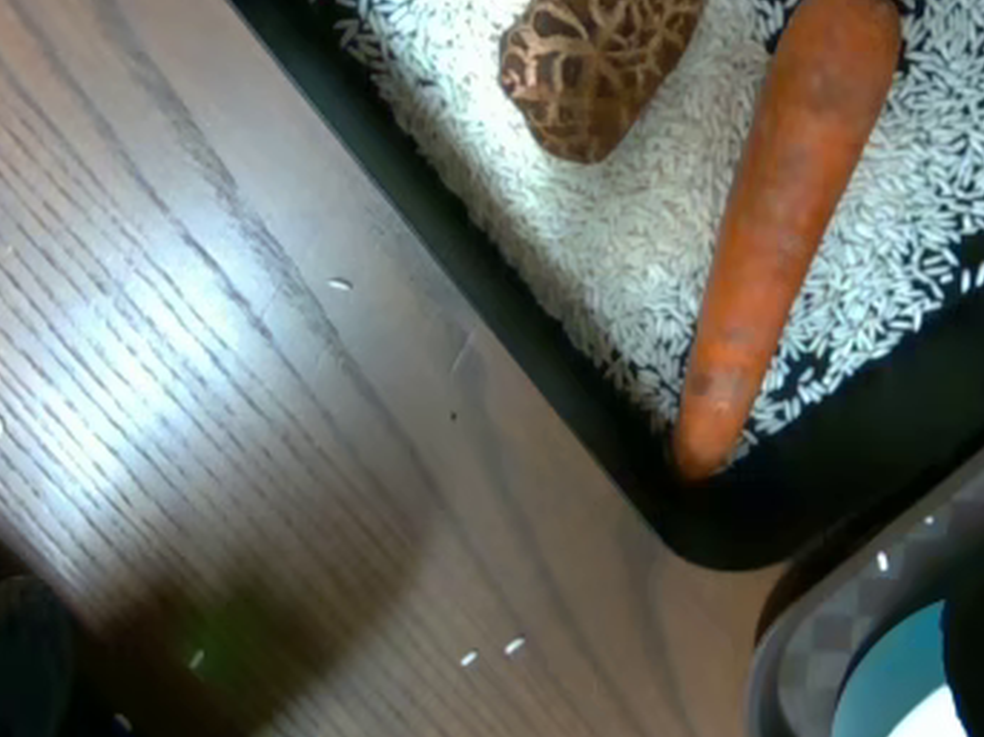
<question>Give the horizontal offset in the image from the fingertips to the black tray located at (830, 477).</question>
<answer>I'd say 3.4 inches right.</answer>
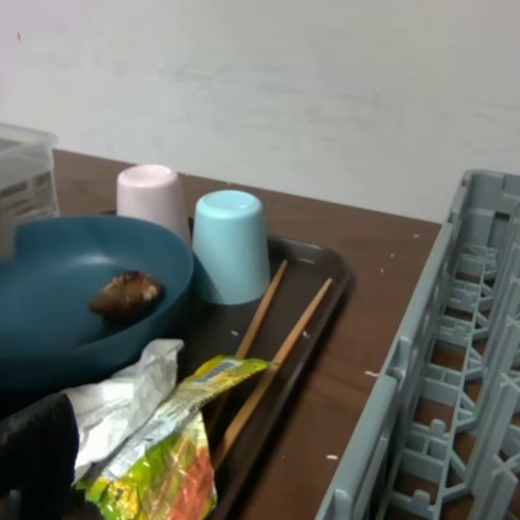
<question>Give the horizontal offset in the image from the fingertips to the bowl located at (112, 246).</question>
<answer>I'd say 7.7 inches left.</answer>
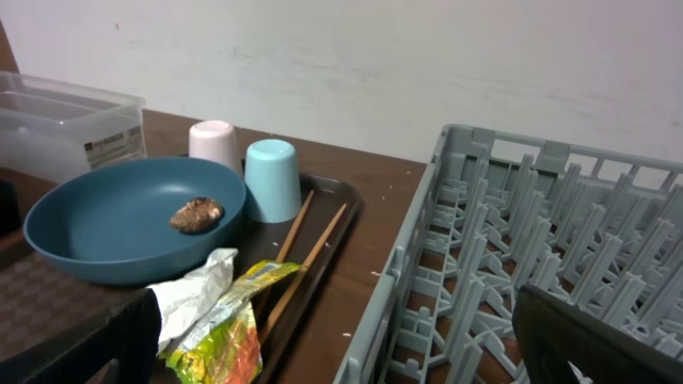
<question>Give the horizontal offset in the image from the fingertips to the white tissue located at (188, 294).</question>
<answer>I'd say 4.6 inches left.</answer>
